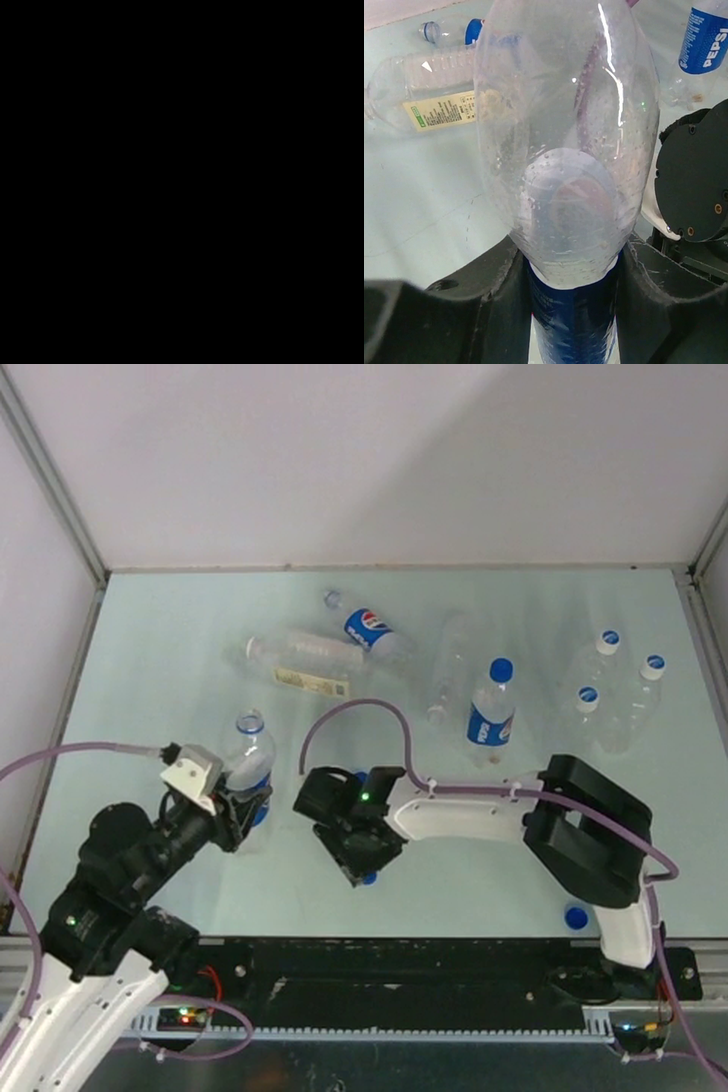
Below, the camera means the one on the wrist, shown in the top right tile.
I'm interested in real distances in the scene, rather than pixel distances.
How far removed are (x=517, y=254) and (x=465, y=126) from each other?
1.238ft

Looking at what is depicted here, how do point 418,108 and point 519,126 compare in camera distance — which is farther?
point 418,108

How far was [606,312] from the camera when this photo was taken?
0.338ft

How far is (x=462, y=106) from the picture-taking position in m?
0.415

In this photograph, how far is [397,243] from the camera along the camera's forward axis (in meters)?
0.367

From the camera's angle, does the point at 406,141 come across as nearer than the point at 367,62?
Yes

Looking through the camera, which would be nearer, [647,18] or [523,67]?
[523,67]

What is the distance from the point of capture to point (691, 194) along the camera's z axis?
5.65 inches

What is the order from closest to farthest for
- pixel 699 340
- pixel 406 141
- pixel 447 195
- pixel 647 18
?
pixel 699 340 < pixel 447 195 < pixel 406 141 < pixel 647 18

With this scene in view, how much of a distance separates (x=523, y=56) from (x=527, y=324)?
0.083 m

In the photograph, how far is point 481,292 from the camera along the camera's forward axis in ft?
0.226

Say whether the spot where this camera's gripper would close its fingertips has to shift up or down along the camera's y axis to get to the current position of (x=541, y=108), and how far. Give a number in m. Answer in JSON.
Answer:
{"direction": "up", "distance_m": 0.035}

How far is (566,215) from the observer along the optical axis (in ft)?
0.247

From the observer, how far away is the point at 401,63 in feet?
1.357

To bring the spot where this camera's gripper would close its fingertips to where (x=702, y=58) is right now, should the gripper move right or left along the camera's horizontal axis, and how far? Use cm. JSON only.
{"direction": "right", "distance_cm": 17.8}

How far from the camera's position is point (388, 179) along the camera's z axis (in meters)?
0.412

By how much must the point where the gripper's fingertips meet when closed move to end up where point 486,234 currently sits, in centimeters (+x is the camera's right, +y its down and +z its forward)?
(-7.8, 4.0, 21.9)

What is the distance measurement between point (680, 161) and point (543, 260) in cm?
9.5

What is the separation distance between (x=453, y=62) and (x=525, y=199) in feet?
1.274

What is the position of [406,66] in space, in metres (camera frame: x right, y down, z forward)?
(-0.167, -0.140, 0.412)

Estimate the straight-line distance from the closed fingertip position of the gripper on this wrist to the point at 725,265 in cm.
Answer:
12.6

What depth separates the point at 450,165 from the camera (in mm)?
419

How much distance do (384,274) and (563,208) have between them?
1.097 ft

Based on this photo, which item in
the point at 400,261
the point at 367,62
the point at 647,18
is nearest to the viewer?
the point at 400,261

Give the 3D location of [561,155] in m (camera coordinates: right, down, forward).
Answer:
(0.004, -0.006, 0.075)

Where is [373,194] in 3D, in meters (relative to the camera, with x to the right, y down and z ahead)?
(-0.199, 0.015, 0.402)
